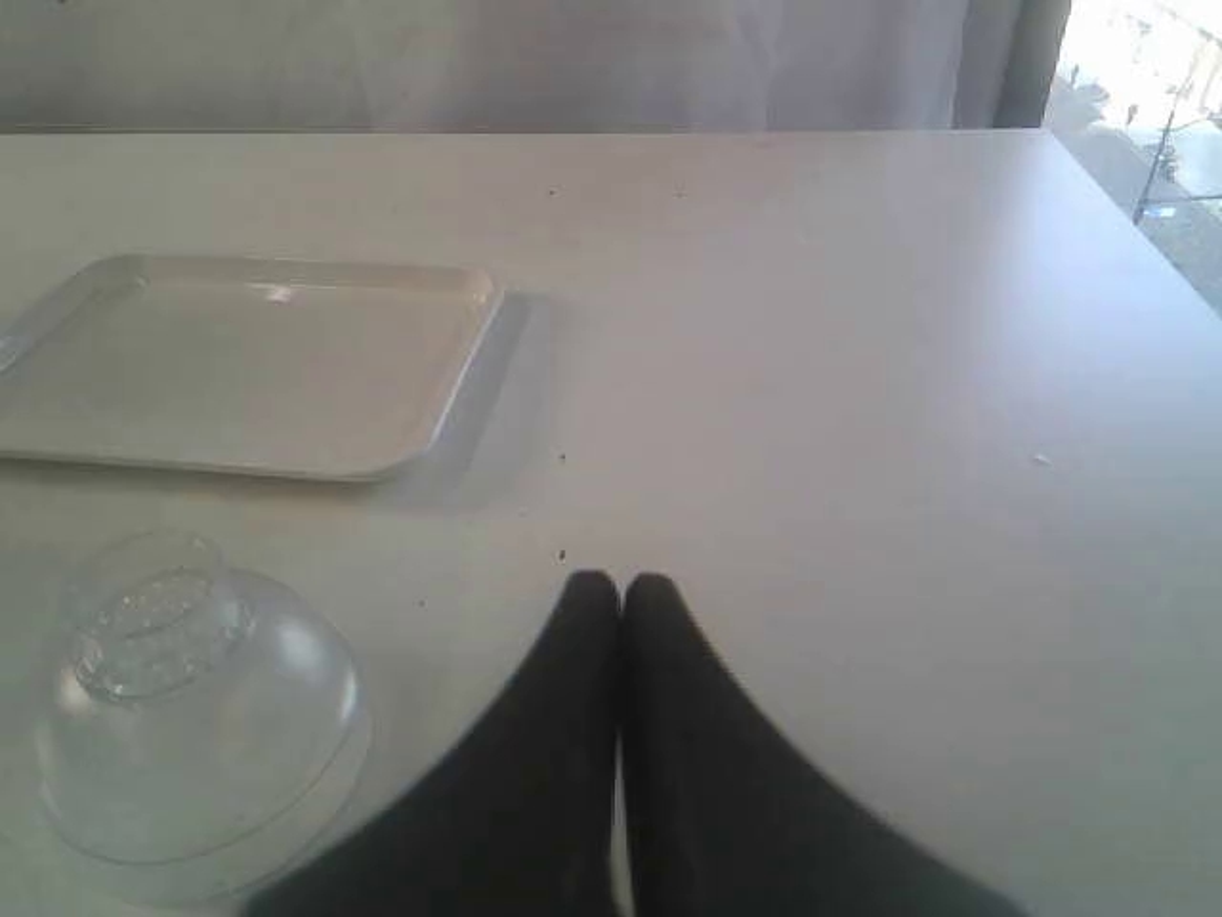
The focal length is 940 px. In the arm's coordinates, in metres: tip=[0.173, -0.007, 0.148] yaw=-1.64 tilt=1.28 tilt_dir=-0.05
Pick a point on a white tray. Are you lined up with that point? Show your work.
White tray: at (201, 363)
Spot straight below the gripper: below the image
Offset right in the image ≈ -0.202 m
Offset up in the image ≈ 0.303 m
Image right, in the arm's axes = (cos(yaw), sin(yaw)) = (cos(-1.64), sin(-1.64)) = (-0.069, -0.998)
Image up, in the arm's axes = (-sin(yaw), cos(yaw)) = (0.998, -0.069)
Move = offset right · image right + offset up · image up = -0.202 · (-0.069, -0.998) + 0.303 · (0.998, -0.069) = (0.316, 0.181) m
Target = tip + move = (0.173, -0.007) + (0.316, 0.181) = (0.489, 0.174) m
Distance to move = √(0.316² + 0.181²) = 0.364 m
Lined up (within 0.02 m)? 0.364 ≥ 0.02, so no
